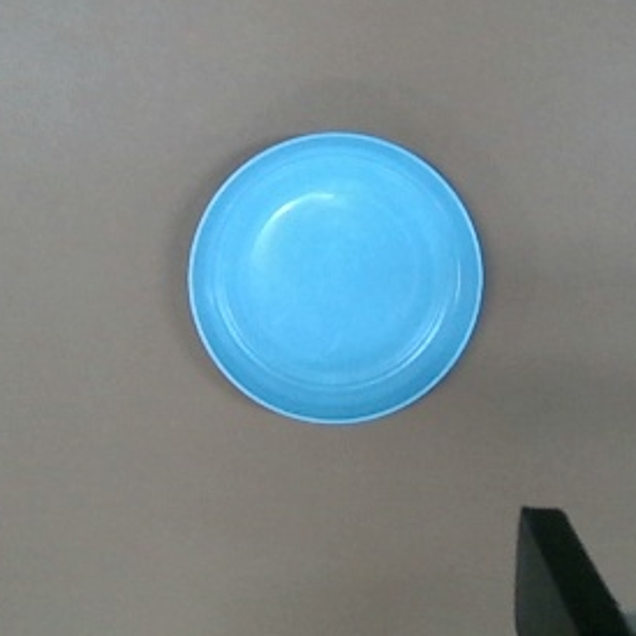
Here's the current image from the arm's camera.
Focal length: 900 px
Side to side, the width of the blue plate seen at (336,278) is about 20.0 cm.
